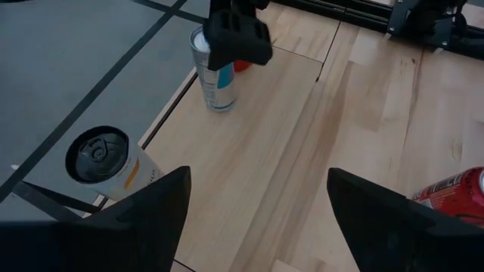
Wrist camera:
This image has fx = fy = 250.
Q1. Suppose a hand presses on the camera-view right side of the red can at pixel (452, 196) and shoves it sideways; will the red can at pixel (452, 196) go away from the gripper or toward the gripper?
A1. toward the gripper

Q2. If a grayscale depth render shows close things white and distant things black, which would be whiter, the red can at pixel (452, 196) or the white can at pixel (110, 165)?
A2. the white can

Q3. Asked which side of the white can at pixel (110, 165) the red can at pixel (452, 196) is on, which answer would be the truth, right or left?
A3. right

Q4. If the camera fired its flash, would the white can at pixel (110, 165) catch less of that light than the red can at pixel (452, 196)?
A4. no

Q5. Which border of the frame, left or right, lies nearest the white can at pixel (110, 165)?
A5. left

